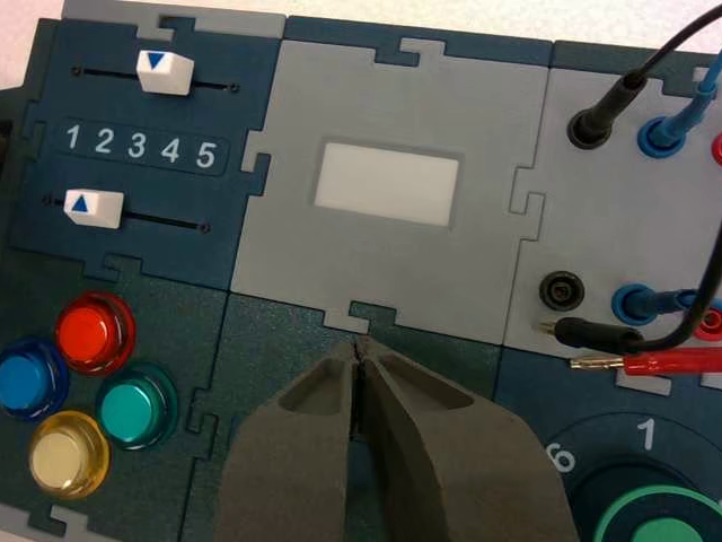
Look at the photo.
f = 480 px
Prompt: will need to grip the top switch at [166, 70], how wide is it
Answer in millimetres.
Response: Approx. 19 mm.

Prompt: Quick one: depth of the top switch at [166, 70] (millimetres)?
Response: Approx. 174 mm.

